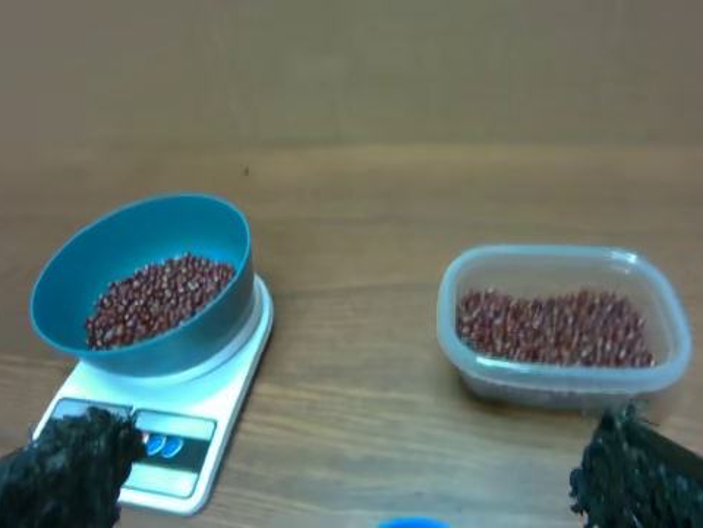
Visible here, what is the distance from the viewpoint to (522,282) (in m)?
0.378

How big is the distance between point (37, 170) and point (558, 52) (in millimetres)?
734

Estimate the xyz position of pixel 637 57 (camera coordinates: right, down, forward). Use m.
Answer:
(0.319, -0.229, 0.514)

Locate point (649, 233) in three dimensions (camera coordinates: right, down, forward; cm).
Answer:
(29.7, -3.0, 46.1)

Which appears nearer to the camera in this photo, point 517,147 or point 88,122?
point 517,147

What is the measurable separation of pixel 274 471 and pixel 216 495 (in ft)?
0.141

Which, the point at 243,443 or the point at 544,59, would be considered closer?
the point at 243,443

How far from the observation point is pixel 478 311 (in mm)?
371

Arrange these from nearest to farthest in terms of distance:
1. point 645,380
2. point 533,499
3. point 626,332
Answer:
point 645,380 → point 533,499 → point 626,332

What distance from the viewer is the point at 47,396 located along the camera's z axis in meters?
0.414

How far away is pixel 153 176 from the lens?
0.658m

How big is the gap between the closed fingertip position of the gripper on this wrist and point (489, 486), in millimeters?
265

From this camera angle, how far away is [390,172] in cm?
59.3

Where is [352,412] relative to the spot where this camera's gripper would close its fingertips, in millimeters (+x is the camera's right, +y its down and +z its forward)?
(-1, 80, 273)

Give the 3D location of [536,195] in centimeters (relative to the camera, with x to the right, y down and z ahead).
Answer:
(20.7, -7.6, 52.4)

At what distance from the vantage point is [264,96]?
0.633m

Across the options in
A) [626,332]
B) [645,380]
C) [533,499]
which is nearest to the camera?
[645,380]

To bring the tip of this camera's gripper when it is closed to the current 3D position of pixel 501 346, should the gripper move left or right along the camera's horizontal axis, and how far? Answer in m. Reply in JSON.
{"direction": "right", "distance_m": 0.110}

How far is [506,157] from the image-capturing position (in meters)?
0.585

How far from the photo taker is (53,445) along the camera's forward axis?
0.078 meters

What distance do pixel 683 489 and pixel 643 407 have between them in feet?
1.061

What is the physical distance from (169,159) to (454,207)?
41.8 centimetres

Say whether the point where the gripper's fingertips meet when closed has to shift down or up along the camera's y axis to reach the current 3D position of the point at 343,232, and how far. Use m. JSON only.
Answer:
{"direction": "up", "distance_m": 0.069}

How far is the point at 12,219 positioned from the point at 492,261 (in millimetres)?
612

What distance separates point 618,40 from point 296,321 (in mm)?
459

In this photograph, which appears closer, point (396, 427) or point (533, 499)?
point (533, 499)

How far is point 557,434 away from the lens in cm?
33.3
